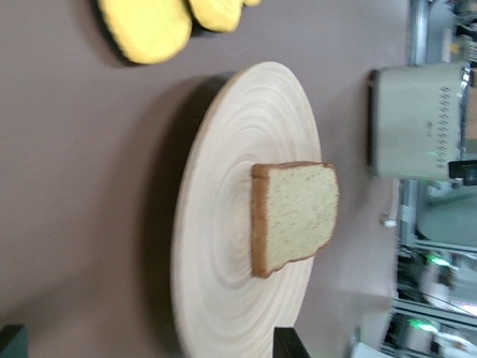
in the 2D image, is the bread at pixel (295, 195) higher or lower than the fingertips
The bread at pixel (295, 195) is higher in the 2D image.

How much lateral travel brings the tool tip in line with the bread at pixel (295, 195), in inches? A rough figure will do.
Best guess: 5 in to the right.

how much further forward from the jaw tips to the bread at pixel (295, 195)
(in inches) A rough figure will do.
Estimated 10 in.

